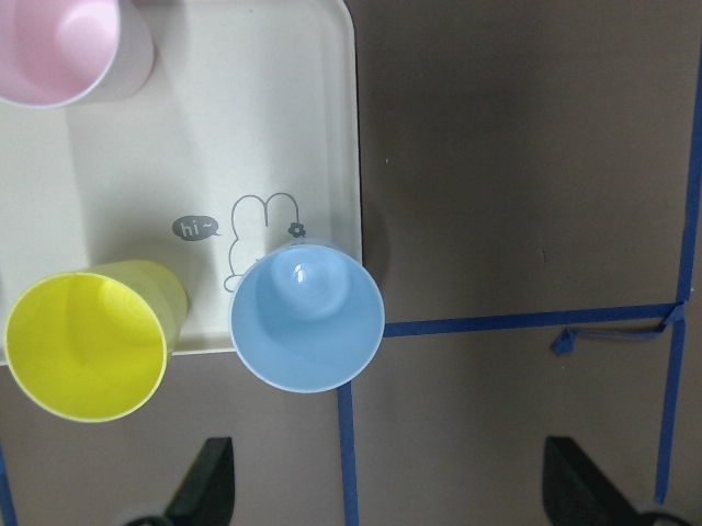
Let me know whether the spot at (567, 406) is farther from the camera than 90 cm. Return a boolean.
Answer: false
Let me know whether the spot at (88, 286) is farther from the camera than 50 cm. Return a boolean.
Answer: false
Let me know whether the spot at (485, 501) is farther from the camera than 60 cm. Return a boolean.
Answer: false
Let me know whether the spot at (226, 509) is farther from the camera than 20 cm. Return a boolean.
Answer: false
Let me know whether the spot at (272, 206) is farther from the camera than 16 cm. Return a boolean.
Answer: true
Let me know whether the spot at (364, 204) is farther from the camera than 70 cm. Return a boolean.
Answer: false
